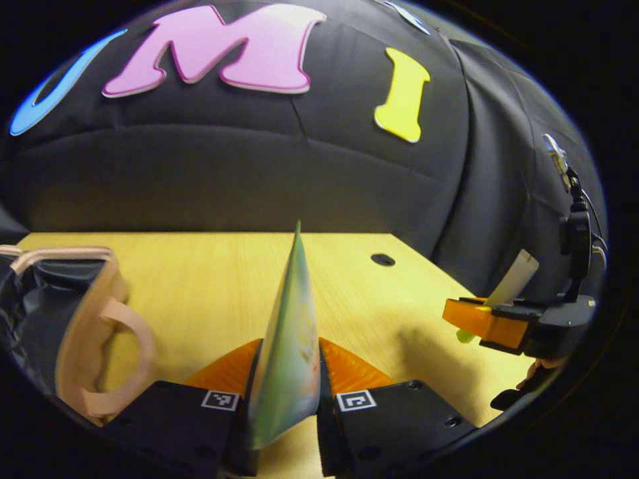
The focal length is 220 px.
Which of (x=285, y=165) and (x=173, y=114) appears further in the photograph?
(x=285, y=165)

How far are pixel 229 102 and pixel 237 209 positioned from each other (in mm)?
217

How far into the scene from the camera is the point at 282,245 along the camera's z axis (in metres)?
0.405

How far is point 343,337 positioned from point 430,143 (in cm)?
53.7

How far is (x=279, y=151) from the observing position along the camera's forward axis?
32.5 centimetres

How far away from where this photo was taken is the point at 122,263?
8.90 inches

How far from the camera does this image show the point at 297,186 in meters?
0.380

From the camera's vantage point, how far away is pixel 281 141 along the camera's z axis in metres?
0.317

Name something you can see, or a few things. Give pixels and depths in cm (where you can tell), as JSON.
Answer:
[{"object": "green skin care tube", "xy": [289, 346]}, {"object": "wooden table", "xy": [197, 287], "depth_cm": 25.3}, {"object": "pink suitcase", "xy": [65, 313]}, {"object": "white tube", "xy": [514, 279]}, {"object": "grommet", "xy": [381, 259], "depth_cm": 45.0}]

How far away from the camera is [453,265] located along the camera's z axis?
632 millimetres

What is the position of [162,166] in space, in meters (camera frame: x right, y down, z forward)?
(-0.244, -0.137, 0.253)

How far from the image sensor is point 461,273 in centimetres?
60.2

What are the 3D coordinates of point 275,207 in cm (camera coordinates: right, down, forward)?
(-8.2, -6.9, 38.8)

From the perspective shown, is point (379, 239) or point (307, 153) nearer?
point (307, 153)

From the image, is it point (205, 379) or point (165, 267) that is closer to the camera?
point (205, 379)

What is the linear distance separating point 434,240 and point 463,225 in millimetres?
122

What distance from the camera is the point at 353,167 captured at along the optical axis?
402 mm

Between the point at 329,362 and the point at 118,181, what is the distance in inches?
16.14
